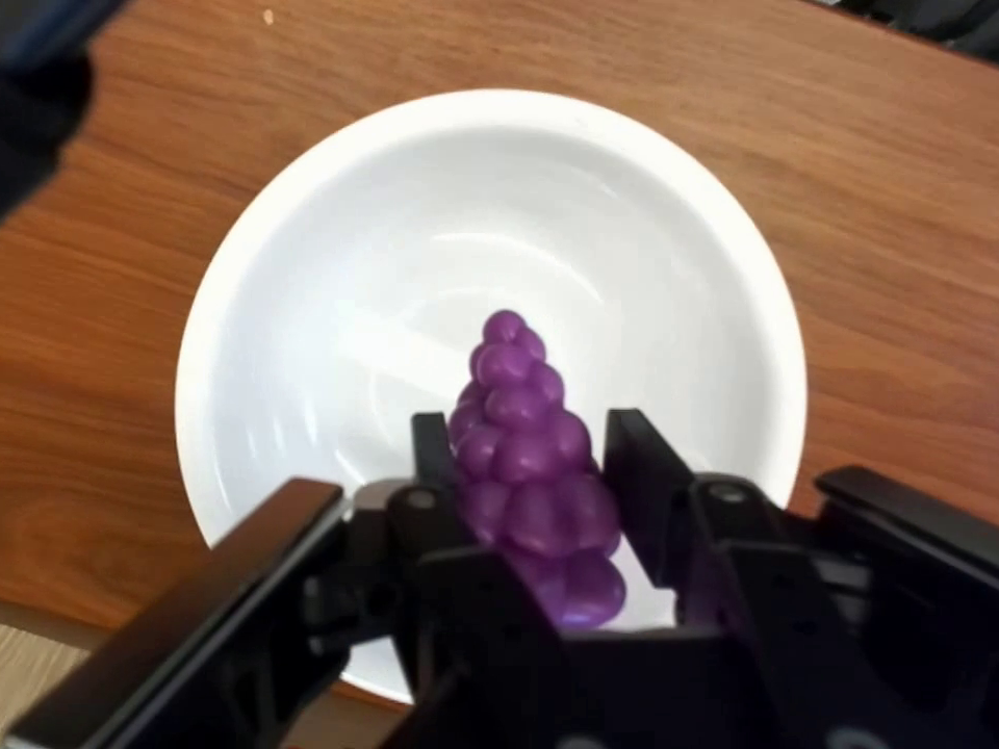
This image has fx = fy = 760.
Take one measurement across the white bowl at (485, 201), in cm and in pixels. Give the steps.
Physical size: about 19.4 cm
Edges: (186, 328), (785, 286)
Apparent size = sqrt((785 - 186)^2 + (328 - 286)^2) = 600 px
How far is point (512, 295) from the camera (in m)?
0.309
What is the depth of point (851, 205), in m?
0.319
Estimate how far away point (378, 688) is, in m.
0.264
